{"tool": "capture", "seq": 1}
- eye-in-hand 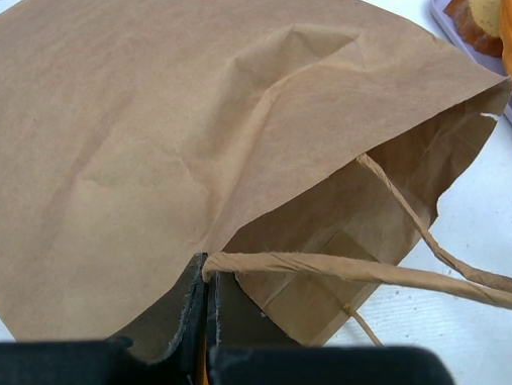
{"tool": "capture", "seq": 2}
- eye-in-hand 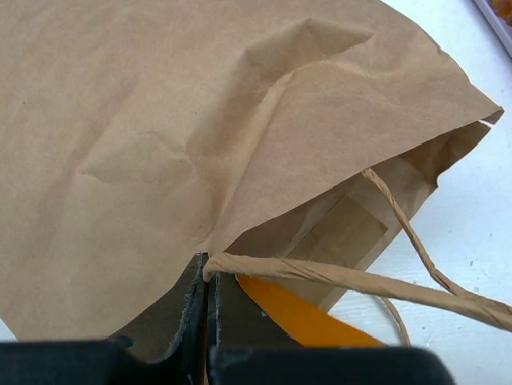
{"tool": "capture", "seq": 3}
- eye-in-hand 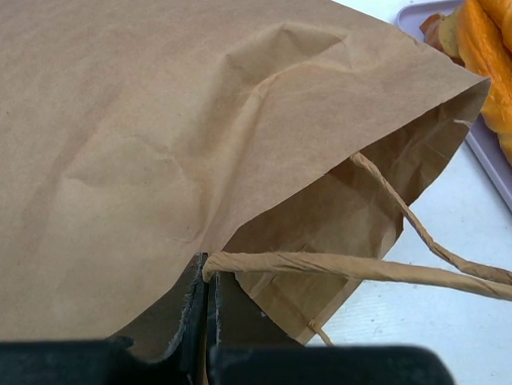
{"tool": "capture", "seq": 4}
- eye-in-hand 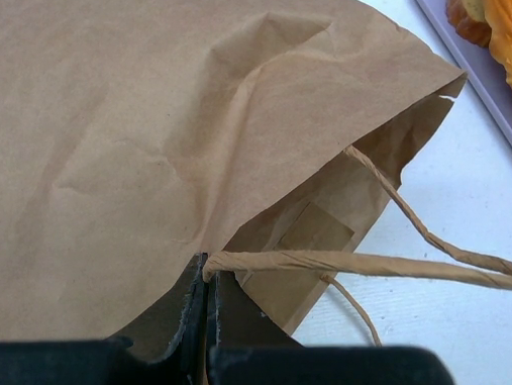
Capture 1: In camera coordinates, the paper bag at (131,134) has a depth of 0.220 m.
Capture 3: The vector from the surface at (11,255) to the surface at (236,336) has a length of 0.161 m.
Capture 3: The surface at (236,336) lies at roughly 0.075 m from the camera.
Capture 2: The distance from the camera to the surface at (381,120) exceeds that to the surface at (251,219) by 0.028 m.
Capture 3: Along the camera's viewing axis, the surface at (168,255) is 0.178 m out.
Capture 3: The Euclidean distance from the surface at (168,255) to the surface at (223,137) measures 0.062 m.
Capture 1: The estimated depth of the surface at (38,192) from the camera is 0.212 m.
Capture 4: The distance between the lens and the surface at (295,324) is 0.269 m.
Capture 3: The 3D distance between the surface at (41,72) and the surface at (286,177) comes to 0.175 m.
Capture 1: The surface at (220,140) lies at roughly 0.219 m from the camera.
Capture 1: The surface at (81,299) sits 0.189 m from the camera.
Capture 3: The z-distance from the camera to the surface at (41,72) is 0.227 m.
